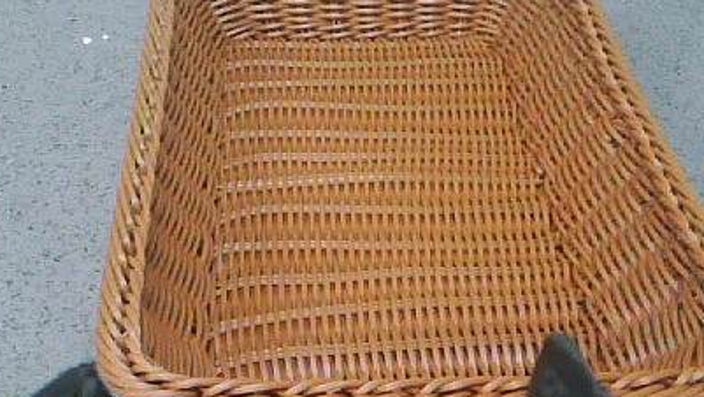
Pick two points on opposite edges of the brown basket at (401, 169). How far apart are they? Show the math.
Real span ≈ 24.2 cm
Edges: (122, 186), (678, 166)
Span in pixels = √((678 - 122)² + (186 - 166)²) = 556 px
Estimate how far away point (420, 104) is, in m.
0.50
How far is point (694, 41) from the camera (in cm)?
58.4
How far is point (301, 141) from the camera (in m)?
0.47
